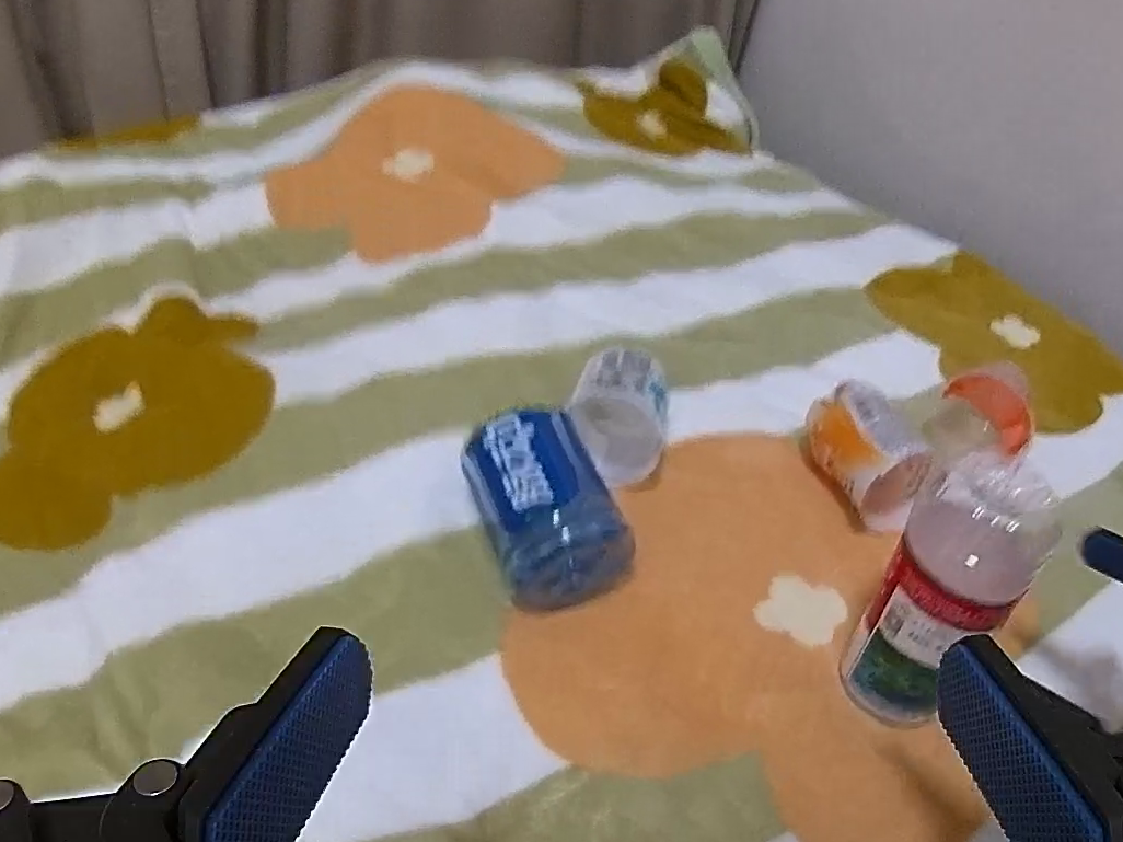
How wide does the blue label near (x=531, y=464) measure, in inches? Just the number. 2.5
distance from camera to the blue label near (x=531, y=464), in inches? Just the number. 13.6
